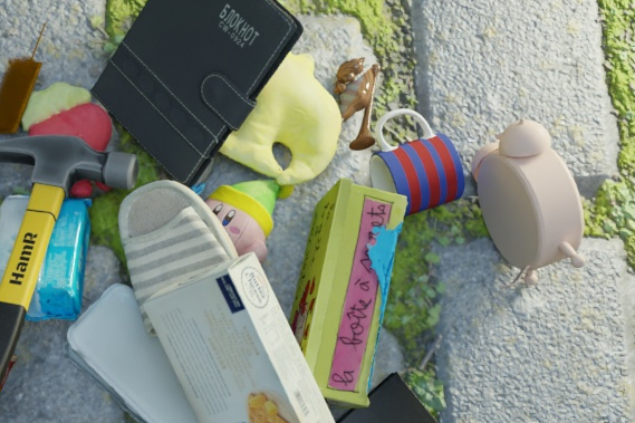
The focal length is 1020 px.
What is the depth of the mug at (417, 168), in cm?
109.1
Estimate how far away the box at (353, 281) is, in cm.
104.9
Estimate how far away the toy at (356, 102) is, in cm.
112.0
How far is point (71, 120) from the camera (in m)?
1.06
